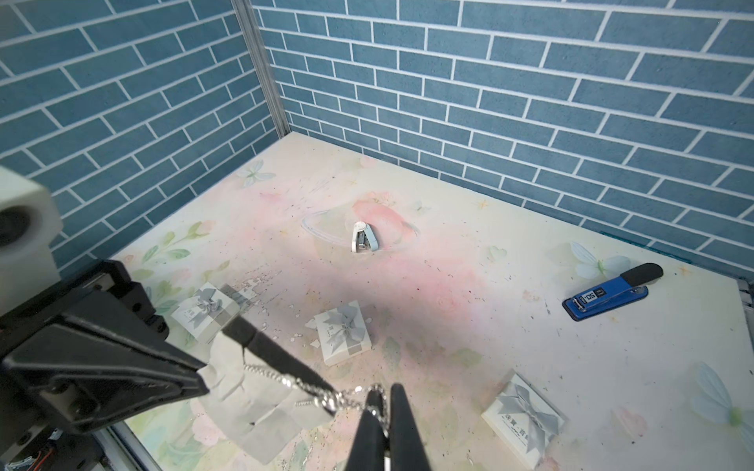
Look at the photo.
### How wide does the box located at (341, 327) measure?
I'd estimate 7.4 centimeters.

